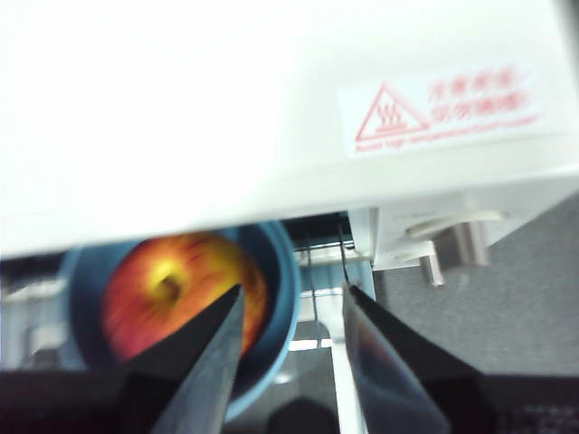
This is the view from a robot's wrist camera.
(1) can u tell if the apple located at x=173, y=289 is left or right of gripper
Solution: left
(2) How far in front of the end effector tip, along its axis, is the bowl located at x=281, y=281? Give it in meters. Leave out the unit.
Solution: 0.064
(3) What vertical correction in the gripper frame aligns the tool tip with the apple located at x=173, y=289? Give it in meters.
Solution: 0.025 down
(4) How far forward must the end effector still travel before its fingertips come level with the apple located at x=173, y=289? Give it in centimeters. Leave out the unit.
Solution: 4.4
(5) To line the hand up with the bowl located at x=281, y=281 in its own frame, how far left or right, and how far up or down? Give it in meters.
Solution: 0.007 left / 0.033 down
